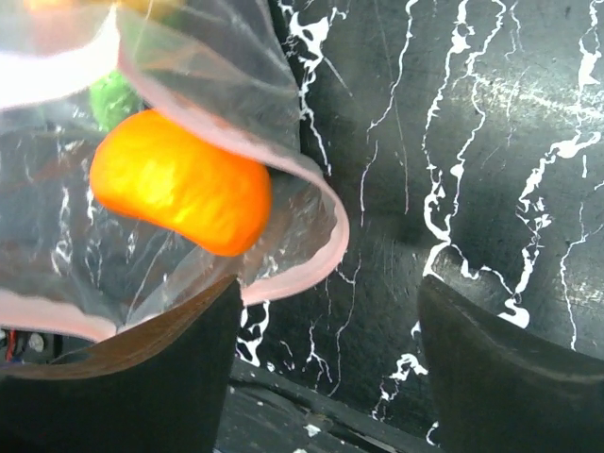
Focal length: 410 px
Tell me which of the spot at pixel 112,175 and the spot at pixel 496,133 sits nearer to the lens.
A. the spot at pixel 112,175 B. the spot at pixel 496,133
A
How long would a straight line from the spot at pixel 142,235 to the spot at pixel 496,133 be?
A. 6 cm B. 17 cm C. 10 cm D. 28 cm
D
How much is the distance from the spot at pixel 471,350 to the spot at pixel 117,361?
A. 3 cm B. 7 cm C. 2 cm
B
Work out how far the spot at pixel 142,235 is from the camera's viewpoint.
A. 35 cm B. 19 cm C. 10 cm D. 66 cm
A
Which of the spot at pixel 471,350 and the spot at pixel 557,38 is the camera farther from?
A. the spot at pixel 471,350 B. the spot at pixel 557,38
B
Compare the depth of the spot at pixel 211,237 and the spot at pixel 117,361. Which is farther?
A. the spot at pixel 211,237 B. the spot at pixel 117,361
A
